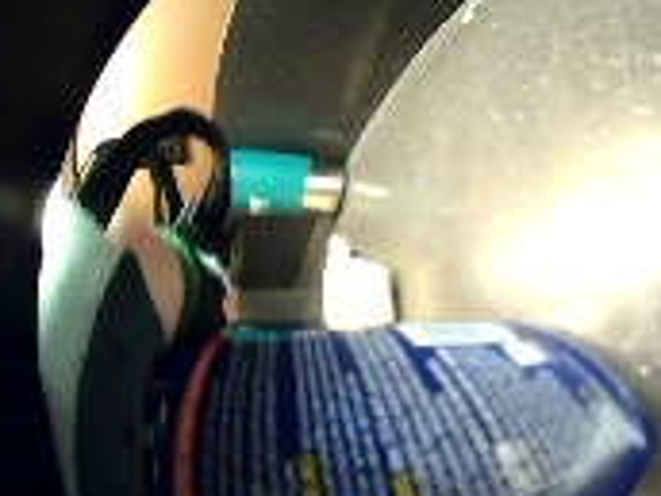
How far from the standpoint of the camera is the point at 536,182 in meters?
0.110

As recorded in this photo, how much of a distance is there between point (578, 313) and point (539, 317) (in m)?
0.019

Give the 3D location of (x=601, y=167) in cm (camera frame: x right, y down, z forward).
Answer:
(8.7, -3.3, 7.8)

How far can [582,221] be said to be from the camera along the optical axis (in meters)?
0.085

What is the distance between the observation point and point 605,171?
3.02 inches

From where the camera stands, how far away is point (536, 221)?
0.352 ft

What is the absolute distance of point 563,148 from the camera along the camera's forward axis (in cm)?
9.7

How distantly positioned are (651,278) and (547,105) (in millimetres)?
91

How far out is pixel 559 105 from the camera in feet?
0.334

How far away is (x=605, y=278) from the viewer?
0.072m

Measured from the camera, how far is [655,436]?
4.1 cm

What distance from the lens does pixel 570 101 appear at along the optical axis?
0.096 m

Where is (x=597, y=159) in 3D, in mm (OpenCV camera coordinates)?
(87, -37, 80)

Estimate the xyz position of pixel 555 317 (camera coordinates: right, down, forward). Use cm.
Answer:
(8.0, 2.5, 9.2)

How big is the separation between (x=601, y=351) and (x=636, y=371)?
15 mm
